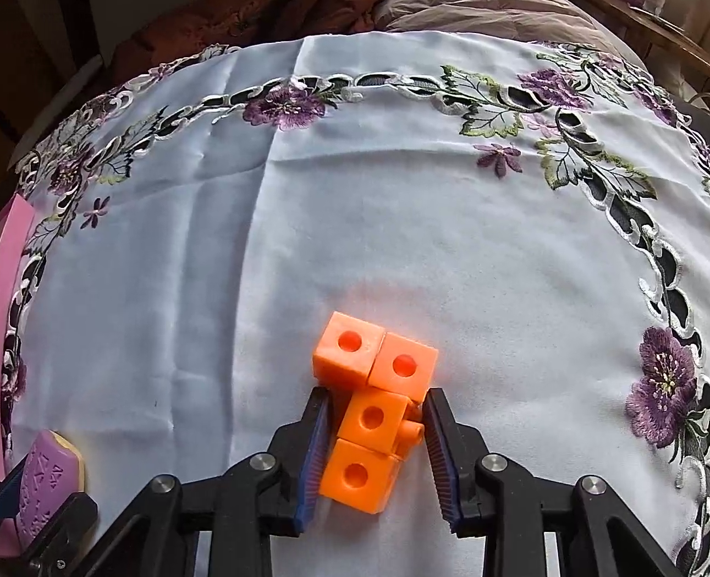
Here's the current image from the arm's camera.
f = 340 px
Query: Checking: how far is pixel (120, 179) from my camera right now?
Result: 0.194 m.
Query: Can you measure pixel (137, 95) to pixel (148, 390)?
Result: 0.326 m.
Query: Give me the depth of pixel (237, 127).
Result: 0.200 m.
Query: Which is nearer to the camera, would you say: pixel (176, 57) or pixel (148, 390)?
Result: Pixel (148, 390).
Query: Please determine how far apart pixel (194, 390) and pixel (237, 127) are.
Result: 0.168 m.
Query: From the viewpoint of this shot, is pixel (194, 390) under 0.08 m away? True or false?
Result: False.
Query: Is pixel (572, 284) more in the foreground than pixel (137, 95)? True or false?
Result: True.
